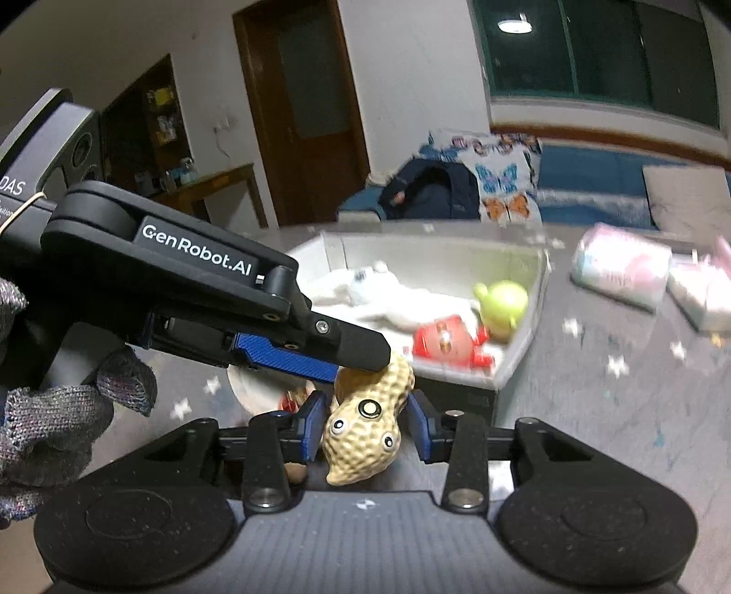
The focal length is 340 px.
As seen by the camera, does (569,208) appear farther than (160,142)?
No

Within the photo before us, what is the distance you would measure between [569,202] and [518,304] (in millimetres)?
1672

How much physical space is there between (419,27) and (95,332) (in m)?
2.17

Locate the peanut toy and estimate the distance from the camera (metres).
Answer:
(366, 425), 0.129 metres

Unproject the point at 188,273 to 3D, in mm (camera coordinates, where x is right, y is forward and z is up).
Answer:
(-49, 85, 12)

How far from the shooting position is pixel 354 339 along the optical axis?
0.14 m

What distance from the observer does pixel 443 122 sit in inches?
68.35

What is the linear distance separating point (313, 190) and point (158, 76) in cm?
200.1

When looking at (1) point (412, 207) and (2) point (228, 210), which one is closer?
(1) point (412, 207)

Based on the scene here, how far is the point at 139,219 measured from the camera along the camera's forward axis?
80 millimetres

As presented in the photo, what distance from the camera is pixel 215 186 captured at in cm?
207.1

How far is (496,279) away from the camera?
333 millimetres

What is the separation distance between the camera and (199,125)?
226.8 centimetres

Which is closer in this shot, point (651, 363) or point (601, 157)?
point (651, 363)

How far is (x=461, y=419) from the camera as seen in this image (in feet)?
0.31

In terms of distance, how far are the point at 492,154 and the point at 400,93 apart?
0.74 meters

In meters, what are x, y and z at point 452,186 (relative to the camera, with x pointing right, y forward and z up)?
(0.346, 1.245, 0.518)

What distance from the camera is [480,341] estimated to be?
0.929 feet
